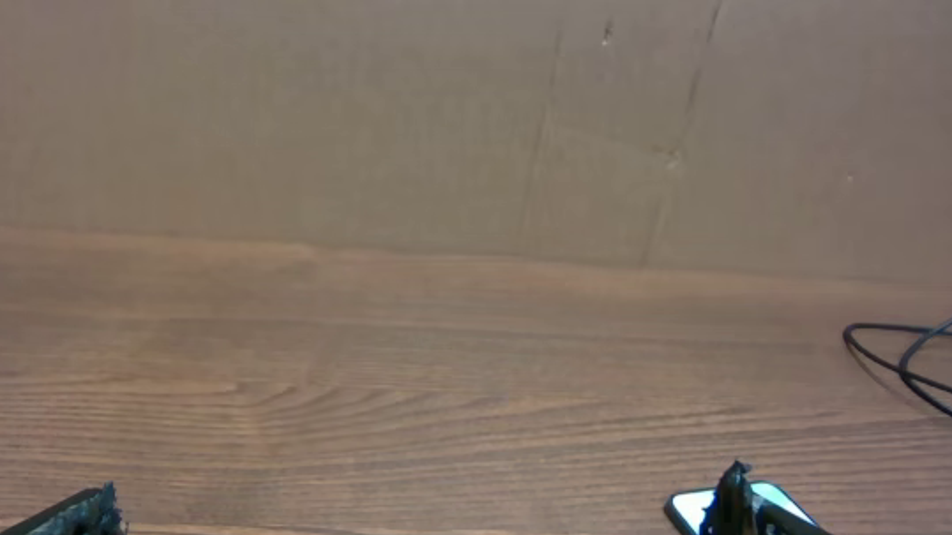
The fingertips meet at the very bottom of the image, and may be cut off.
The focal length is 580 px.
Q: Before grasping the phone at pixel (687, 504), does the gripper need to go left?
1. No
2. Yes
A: 1
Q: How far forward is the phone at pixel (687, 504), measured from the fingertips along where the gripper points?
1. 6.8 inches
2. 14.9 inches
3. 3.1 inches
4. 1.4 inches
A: 1
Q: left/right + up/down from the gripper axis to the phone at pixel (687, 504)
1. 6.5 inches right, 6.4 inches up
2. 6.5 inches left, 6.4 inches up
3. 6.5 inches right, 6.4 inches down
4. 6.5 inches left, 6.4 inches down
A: 3
